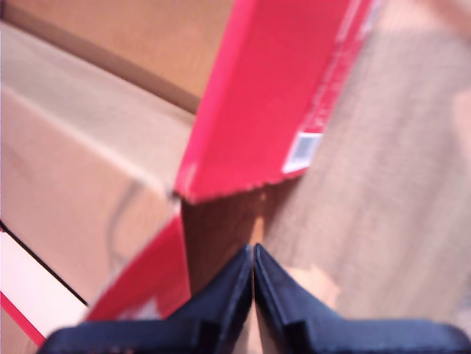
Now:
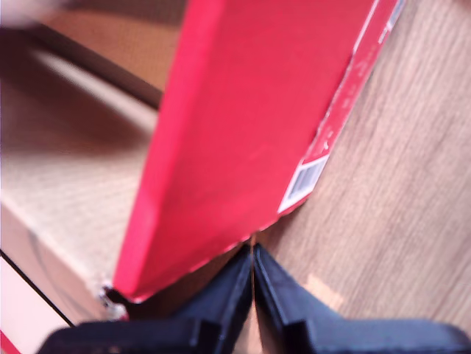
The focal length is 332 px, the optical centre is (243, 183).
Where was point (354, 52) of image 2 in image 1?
[335, 46]
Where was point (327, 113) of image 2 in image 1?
[314, 94]
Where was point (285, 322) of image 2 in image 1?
on the gripper
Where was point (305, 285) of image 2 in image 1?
[296, 248]
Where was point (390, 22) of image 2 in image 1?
[364, 25]
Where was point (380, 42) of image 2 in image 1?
[356, 41]
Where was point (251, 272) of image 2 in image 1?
on the gripper
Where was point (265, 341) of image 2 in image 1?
on the gripper
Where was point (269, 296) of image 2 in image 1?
on the gripper
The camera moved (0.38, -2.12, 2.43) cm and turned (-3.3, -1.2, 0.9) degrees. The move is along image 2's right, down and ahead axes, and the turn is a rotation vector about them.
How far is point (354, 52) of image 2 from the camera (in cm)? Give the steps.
Match in image 1: (335, 46)
Lens distortion: small
With the camera's turn undone = (335, 46) rotated by (3.3, 1.2, -0.9) degrees = (343, 21)
Parallax in y = 21 − 52 = -31 px
Pixels from centre = 21 − 183 = -162 px
Depth = (focal length × move down − pixels from centre × move ahead) ÷ parallax = (332 × (-2.12) − (-162) × 2.43) ÷ (-31) = (-703.84 − (-393.66)) ÷ (-31) = -310.18 ÷ (-31) = 10.0 cm
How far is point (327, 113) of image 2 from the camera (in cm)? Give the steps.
Match in image 1: (314, 94)
Lens distortion: small
With the camera's turn undone = (314, 94) rotated by (3.3, 1.2, -0.9) degrees = (321, 71)
Parallax in y = 71 − 113 = -42 px
Pixels from centre = 71 − 183 = -112 px
Depth = (focal length × move down − pixels from centre × move ahead) ÷ parallax = (332 × (-2.12) − (-112) × 2.43) ÷ (-42) = (-703.84 − (-272.16)) ÷ (-42) = -431.68 ÷ (-42) = 10.3 cm
